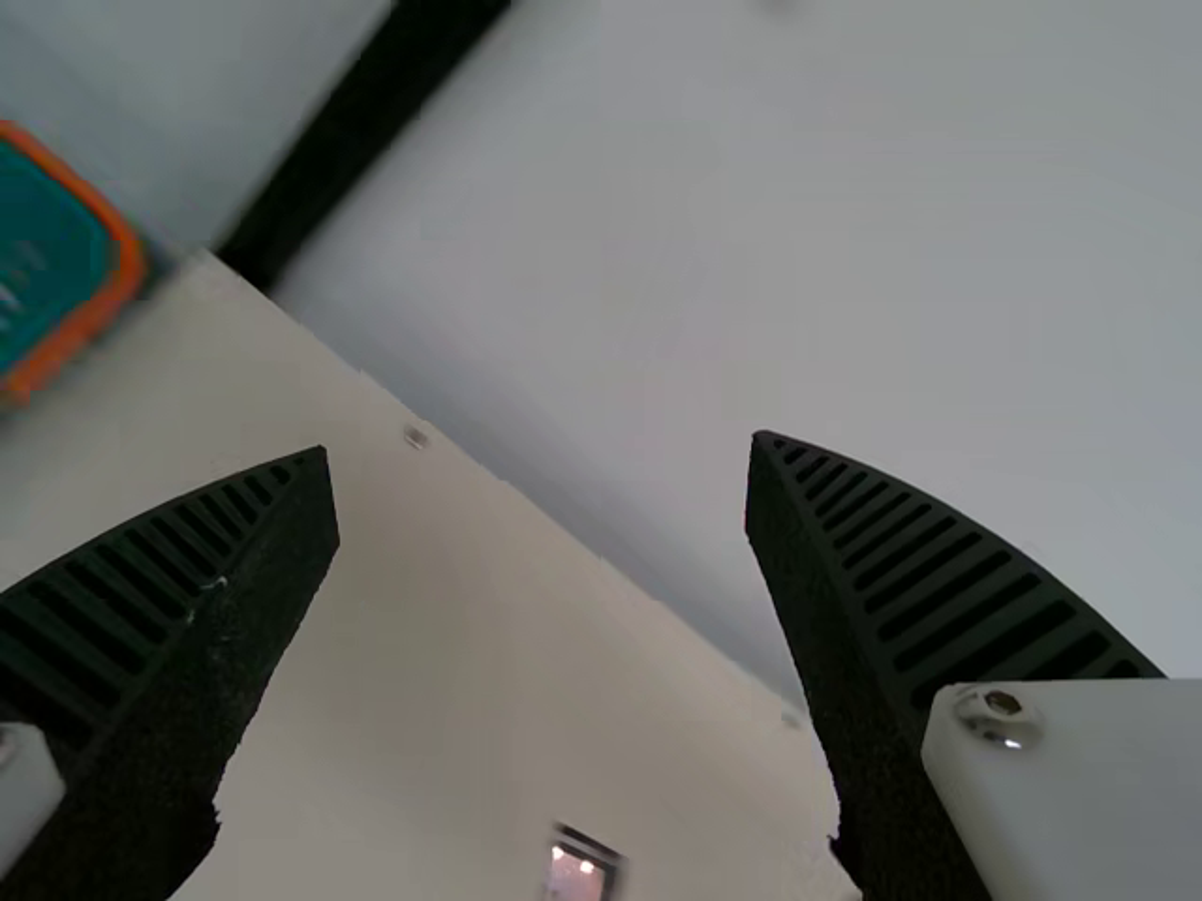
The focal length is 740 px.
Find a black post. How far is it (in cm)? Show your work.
Position in the image: (357, 143)
Endpoints: (327, 97), (387, 148)
Size in pixels = sqrt((387 - 327)^2 + (148 - 97)^2) = 79 px
Real size: about 4.6 cm
Depth = focal length * real size / size in pixels = 740 * 4.6 / 79 = 43.1 cm
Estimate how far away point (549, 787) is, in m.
0.504
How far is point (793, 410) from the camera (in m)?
0.567
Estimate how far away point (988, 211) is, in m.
0.438
